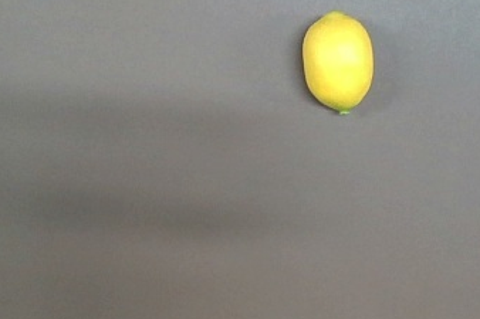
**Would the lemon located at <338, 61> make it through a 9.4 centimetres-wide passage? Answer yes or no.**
yes

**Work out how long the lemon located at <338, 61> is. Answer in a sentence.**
The span of the lemon located at <338, 61> along its longest direction is 8.9 centimetres.

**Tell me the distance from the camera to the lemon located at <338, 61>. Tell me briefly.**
The depth of the lemon located at <338, 61> is 48.2 centimetres.

